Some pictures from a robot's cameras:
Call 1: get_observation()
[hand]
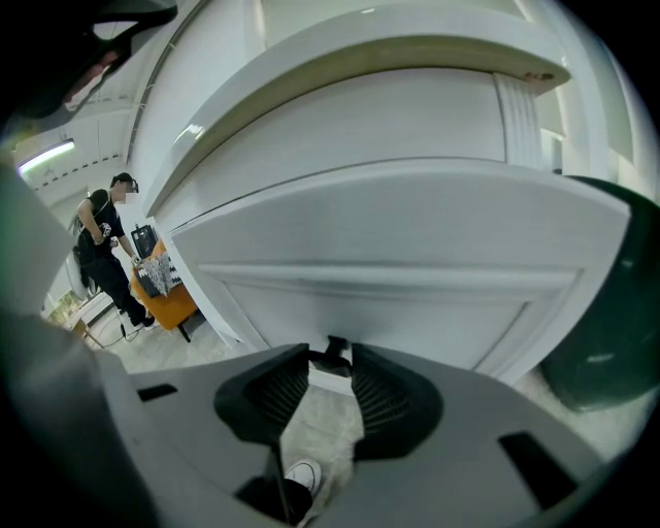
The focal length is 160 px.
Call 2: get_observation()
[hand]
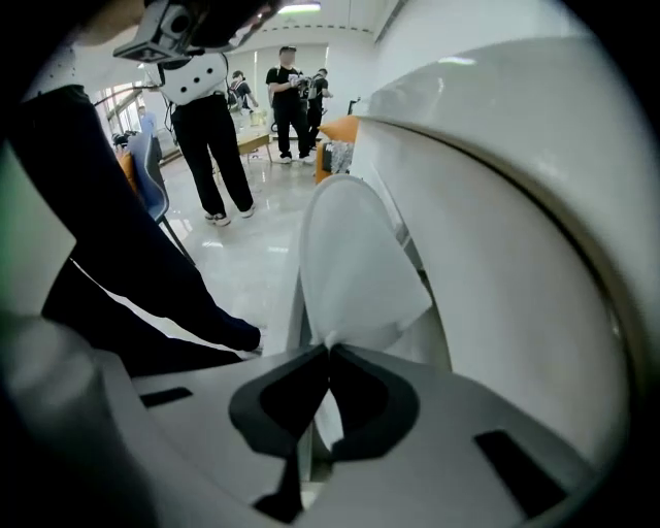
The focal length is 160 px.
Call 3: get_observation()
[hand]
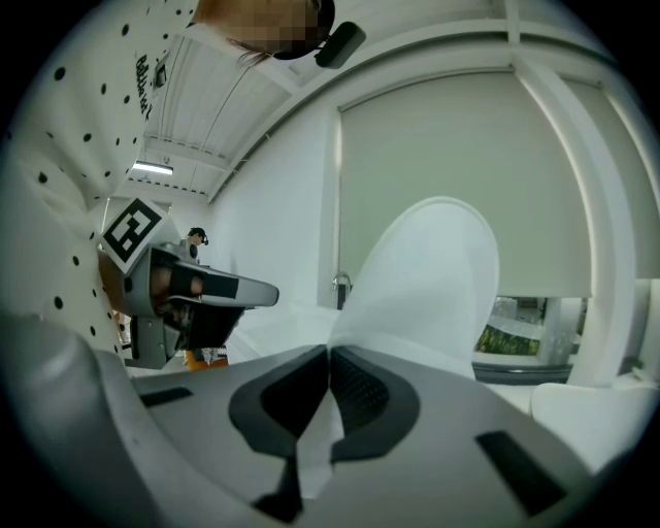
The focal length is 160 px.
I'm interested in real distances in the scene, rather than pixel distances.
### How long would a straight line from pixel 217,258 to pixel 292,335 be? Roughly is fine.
About 2.44 m

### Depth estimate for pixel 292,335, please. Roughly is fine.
About 0.77 m

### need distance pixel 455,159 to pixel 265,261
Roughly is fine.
About 1.50 m

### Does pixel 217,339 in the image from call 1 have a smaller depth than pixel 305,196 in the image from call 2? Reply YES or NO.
YES

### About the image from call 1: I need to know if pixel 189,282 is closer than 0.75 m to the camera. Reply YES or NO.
YES

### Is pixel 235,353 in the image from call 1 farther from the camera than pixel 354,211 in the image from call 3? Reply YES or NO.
NO

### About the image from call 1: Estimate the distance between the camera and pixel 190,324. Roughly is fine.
About 0.87 m

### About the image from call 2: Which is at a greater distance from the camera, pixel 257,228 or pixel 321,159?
Pixel 257,228

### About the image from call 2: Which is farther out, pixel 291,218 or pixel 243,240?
Pixel 291,218

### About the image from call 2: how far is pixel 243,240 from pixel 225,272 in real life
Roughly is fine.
About 0.29 m

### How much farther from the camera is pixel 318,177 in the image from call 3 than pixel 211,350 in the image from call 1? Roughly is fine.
0.25 m

